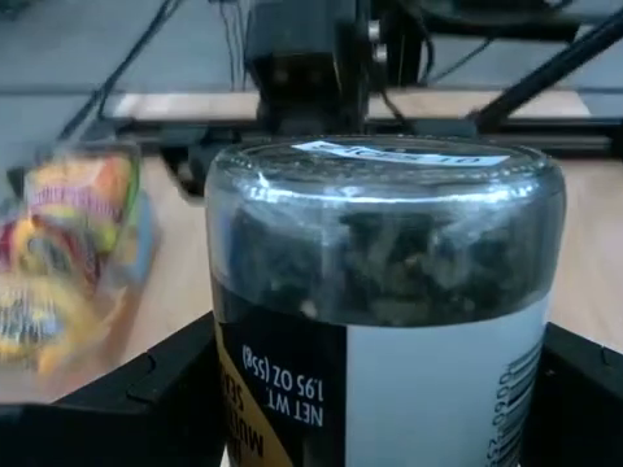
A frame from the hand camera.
**what depth is the surface at 593,335 at
Use inches.**
The picture puts the surface at 593,335 at a depth of 14.6 inches.

**What depth would a depth sensor at the camera report for the held jar at 384,305? Use inches.**
The range from the camera to the held jar at 384,305 is 2.2 inches.

**The surface at 593,244 — depth? Use inches.**
From where the picture was taken, the surface at 593,244 is about 17.4 inches away.

**How far is the surface at 286,240 from where the picture was taken? Use inches.**
The surface at 286,240 sits 2.3 inches from the camera.

**Range to the surface at 149,395? Use inches.**
The distance between the lens and the surface at 149,395 is 2.4 inches.

**What's the additional depth of the surface at 105,324 compared with the surface at 522,337? Use inches.**
The distance from the camera to the surface at 105,324 exceeds that to the surface at 522,337 by 11.5 inches.

**If I drew a straight line from the held jar at 384,305 to the surface at 593,335, how long would it be? Use inches.**
Going straight from the held jar at 384,305 to the surface at 593,335 covers 16.0 inches.

